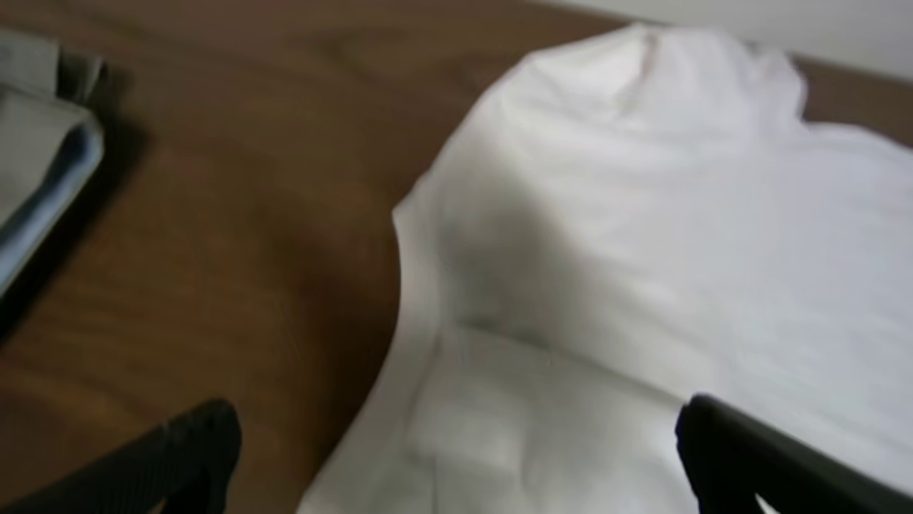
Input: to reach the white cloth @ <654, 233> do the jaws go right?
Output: Yes
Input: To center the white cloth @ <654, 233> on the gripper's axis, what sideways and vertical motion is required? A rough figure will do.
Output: Shift 0.11m right and 0.03m down.
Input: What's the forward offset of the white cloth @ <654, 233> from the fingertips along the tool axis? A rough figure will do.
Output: About 0.17m along the axis.
